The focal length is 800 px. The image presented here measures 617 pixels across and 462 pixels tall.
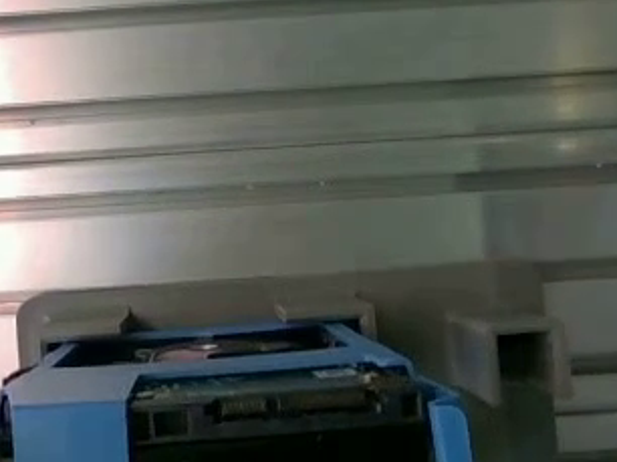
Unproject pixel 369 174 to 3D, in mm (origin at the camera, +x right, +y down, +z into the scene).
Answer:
(25, -24, 344)

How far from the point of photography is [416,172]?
0.347 m

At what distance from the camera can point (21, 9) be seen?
12.71 inches

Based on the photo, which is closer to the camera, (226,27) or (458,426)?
(458,426)

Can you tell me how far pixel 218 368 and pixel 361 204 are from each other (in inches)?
5.54

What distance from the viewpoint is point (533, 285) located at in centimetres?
34.9

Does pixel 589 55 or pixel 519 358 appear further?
pixel 589 55

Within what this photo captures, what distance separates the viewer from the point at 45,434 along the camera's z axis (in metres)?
0.174

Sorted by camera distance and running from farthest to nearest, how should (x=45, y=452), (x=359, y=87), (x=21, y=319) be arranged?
(x=359, y=87)
(x=21, y=319)
(x=45, y=452)

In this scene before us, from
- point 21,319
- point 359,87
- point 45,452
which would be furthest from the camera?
point 359,87

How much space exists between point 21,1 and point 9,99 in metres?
0.043

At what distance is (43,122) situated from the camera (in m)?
0.327

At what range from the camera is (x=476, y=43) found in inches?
13.76

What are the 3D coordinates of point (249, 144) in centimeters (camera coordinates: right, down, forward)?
(-2.5, -3.7, 33.7)

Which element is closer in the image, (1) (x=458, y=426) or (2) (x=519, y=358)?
(1) (x=458, y=426)

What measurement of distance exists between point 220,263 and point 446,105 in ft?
0.382

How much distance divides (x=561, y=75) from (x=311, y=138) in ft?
0.361

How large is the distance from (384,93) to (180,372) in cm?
17.4

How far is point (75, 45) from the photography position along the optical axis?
326 mm

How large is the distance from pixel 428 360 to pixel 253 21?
0.159 metres

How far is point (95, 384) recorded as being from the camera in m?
0.199

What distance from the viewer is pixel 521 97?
1.158 ft

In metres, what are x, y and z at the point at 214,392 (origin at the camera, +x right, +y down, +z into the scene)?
(-0.022, 0.038, 0.190)
